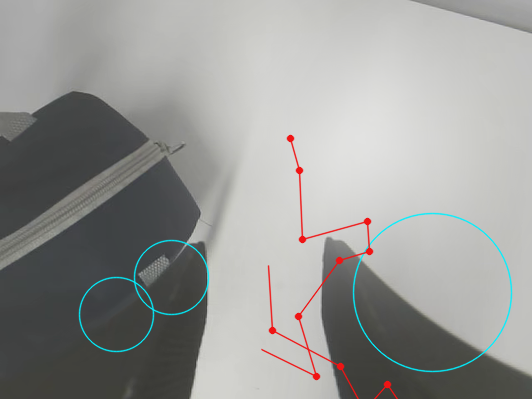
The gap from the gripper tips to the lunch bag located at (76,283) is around 0.19m.
